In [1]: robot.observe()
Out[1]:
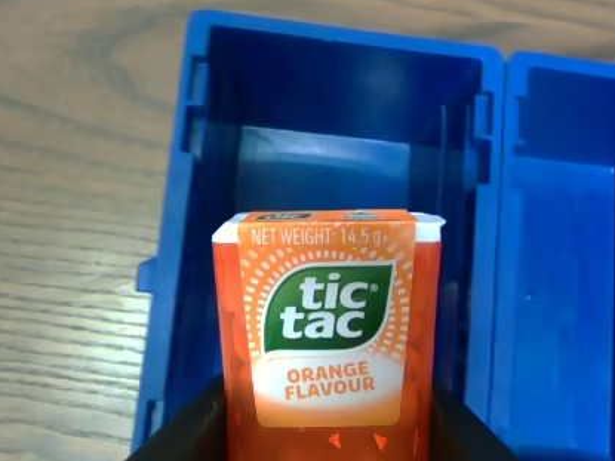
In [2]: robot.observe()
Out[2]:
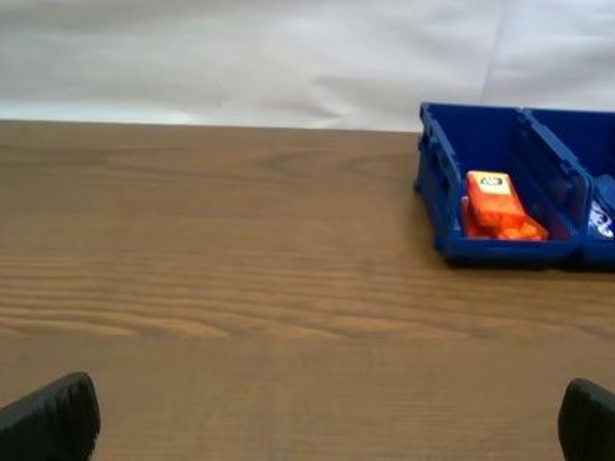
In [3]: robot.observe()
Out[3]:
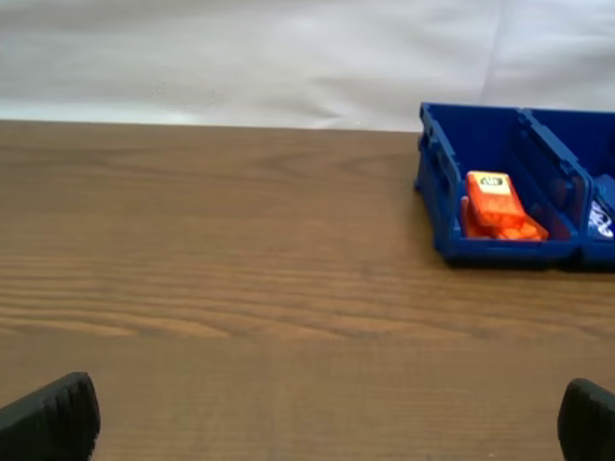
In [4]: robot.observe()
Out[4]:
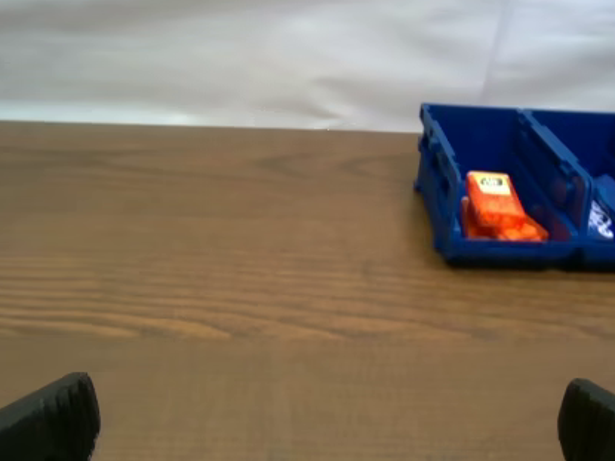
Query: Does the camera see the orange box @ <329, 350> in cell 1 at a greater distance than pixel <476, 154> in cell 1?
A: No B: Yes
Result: A
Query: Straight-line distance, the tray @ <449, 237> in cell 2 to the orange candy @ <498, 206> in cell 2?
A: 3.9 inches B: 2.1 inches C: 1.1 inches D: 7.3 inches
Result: B
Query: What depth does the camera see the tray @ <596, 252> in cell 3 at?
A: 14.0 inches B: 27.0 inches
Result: A
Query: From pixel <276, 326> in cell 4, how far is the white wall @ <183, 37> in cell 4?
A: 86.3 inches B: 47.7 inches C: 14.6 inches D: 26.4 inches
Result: C
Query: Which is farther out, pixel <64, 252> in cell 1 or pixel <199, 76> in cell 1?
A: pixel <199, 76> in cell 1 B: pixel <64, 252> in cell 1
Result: B
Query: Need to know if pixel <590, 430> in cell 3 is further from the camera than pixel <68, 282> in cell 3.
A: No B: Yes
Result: A
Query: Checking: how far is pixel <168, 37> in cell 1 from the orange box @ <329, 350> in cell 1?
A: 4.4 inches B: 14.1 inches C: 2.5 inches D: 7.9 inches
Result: D
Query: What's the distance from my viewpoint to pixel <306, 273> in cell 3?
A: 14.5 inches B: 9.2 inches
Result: A
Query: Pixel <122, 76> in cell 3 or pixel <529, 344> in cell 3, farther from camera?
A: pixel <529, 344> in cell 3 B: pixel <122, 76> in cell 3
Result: B
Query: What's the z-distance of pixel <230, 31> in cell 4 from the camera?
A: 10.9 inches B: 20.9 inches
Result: B
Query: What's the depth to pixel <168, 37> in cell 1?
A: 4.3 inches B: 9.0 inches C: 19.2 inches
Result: B
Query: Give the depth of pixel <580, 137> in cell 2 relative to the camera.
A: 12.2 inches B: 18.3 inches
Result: B
